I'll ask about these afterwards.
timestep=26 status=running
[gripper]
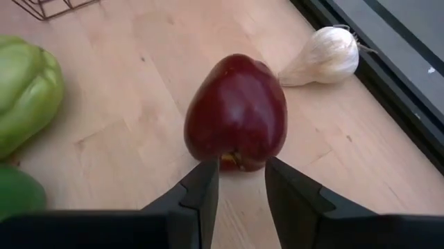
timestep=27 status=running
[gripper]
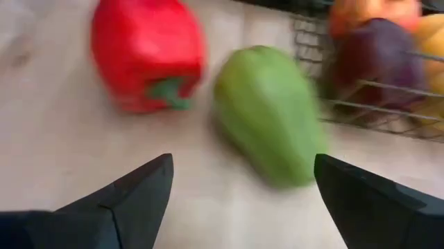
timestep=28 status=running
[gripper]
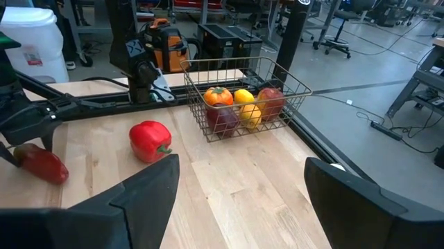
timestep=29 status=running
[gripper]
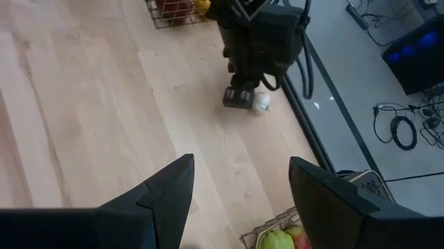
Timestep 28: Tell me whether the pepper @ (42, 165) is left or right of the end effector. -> left
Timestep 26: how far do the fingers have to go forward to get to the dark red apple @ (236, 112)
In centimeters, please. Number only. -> 3.3
